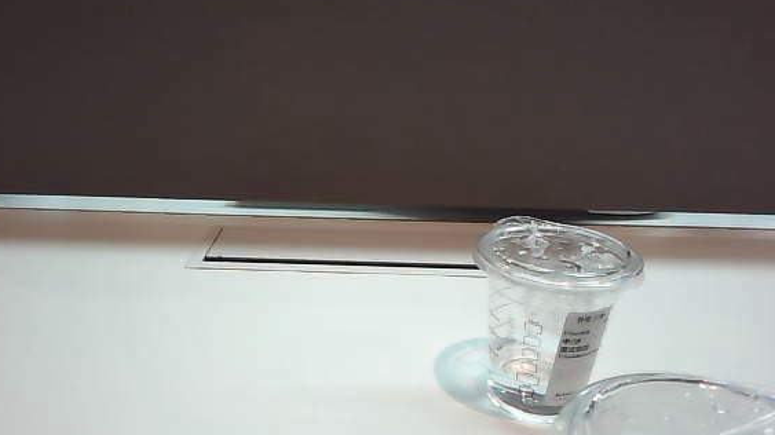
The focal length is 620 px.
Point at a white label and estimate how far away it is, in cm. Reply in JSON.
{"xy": [584, 328], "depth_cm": 36.7}
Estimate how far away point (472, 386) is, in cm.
44.2
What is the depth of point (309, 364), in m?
0.463
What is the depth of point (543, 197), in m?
0.714
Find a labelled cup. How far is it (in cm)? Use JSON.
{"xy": [559, 277], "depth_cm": 35.5}
